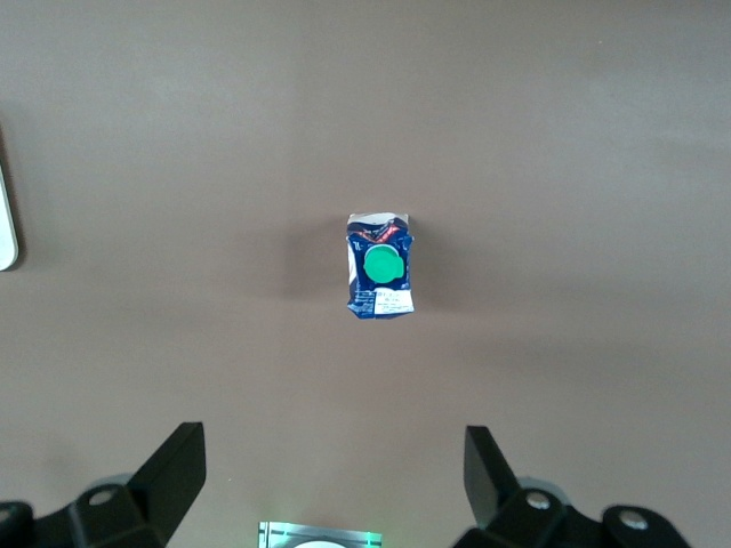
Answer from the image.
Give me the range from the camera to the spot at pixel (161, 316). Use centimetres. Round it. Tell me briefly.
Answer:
Around 62 centimetres.
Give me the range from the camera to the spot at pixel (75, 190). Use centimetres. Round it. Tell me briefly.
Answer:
Around 58 centimetres.
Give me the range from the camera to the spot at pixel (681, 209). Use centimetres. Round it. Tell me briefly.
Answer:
Around 56 centimetres.
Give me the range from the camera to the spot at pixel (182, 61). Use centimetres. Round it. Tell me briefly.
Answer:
Around 53 centimetres.
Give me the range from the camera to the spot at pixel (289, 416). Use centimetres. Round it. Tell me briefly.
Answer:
Around 65 centimetres.
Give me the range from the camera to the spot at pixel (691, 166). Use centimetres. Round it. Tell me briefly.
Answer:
Around 55 centimetres.
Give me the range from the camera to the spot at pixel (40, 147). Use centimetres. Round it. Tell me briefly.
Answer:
Estimated at 56 centimetres.
